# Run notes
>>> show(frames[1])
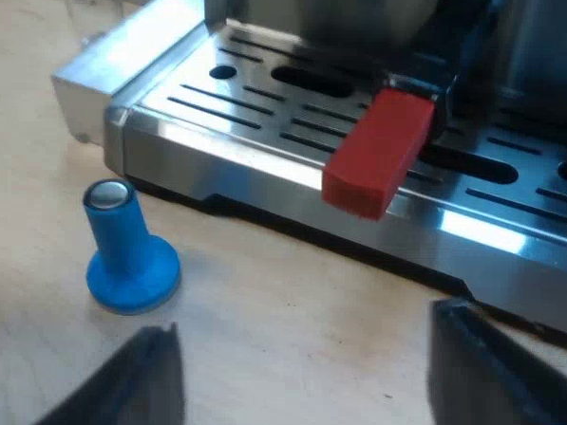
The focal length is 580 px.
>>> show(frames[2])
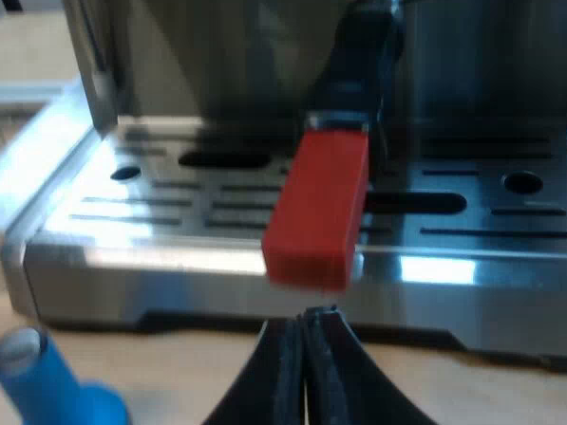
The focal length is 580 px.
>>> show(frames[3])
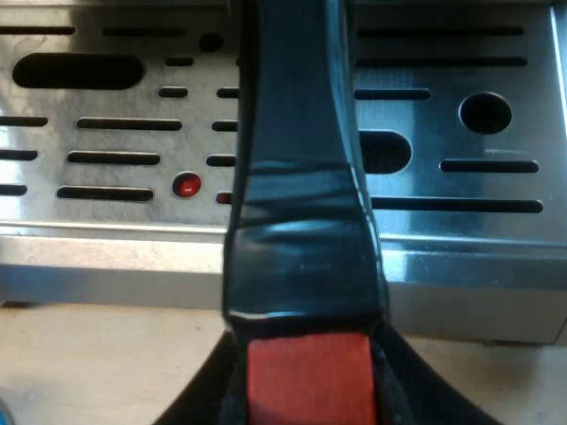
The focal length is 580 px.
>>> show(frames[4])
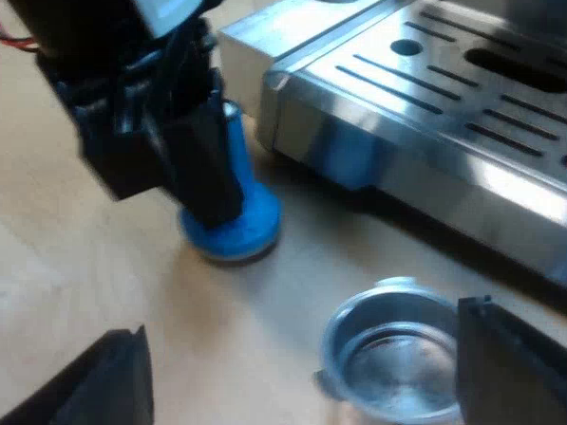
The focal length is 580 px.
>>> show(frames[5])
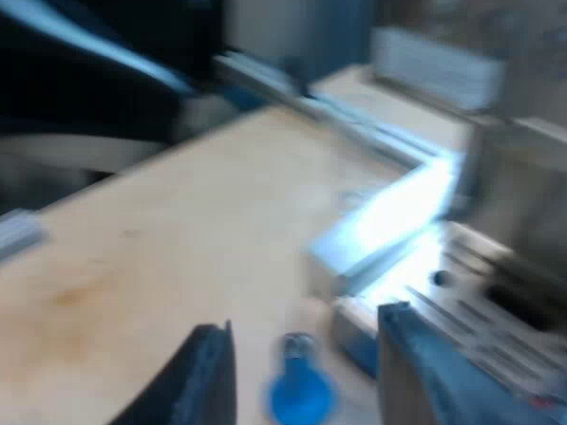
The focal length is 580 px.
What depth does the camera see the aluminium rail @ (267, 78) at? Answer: approximately 0.801 m
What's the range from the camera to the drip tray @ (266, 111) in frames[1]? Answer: approximately 0.360 m
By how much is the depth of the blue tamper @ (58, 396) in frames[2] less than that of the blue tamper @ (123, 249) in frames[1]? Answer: 0.055 m
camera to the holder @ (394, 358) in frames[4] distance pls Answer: approximately 0.229 m
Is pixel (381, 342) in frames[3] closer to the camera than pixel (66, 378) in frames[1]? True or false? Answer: true
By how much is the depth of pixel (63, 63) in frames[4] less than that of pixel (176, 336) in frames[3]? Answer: 0.050 m
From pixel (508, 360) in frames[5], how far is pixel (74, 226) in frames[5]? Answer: approximately 0.445 m
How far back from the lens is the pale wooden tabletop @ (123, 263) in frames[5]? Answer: approximately 0.566 m
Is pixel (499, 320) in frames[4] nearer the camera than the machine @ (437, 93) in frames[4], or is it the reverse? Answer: pixel (499, 320) in frames[4]
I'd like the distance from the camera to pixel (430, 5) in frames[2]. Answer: approximately 0.312 m
